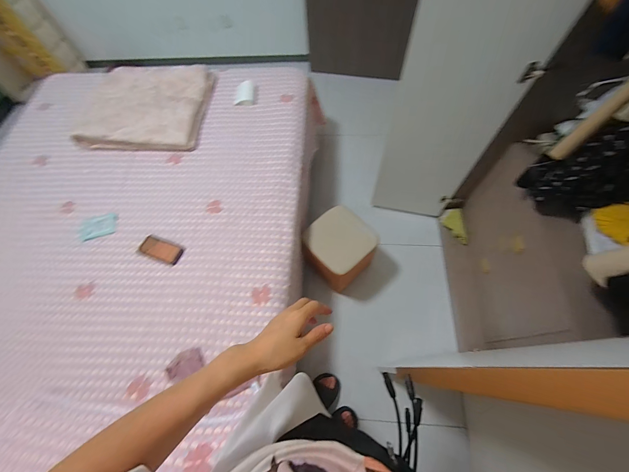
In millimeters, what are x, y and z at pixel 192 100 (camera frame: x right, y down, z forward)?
(-569, -631, 1254)

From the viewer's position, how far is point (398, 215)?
1.570 metres

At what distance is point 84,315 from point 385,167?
145.3cm

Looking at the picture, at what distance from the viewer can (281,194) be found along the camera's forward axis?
43.55 inches

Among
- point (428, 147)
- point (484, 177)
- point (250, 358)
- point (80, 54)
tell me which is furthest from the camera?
point (80, 54)

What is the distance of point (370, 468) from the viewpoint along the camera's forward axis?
0.351 meters

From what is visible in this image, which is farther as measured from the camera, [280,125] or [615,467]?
[280,125]

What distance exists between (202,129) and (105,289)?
2.525ft

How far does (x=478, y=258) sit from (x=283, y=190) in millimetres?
919

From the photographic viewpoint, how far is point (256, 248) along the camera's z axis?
100.7cm

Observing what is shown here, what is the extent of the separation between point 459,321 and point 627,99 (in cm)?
99.4

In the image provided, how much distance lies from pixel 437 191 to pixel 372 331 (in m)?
0.797

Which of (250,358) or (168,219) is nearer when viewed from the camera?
(250,358)

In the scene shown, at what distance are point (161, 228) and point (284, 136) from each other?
650 millimetres

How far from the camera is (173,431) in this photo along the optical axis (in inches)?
10.82

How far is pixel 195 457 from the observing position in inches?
25.68

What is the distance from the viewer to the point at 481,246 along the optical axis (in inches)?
47.34

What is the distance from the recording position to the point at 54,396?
79.4cm

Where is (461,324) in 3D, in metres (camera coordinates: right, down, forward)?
(0.684, 0.414, 1.254)

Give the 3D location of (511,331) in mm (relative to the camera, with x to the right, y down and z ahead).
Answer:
(763, 371, 1042)

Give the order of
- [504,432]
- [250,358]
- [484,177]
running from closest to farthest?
[250,358] < [504,432] < [484,177]

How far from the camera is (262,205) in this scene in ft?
3.581

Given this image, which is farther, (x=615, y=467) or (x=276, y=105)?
(x=276, y=105)
